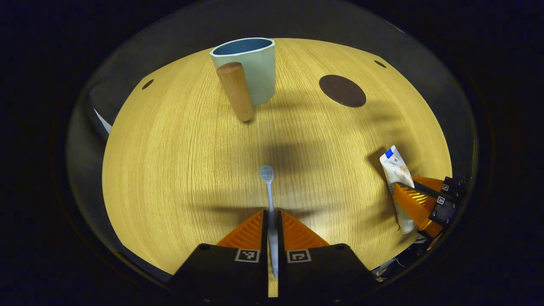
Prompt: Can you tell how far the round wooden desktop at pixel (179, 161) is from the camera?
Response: Close to 18.1 centimetres.

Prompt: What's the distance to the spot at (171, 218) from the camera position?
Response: It's about 15.4 centimetres away.

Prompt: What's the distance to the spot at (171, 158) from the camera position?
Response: Roughly 18.3 centimetres from the viewpoint.

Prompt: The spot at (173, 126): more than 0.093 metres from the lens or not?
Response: Yep

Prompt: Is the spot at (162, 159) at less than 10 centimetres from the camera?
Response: Nope

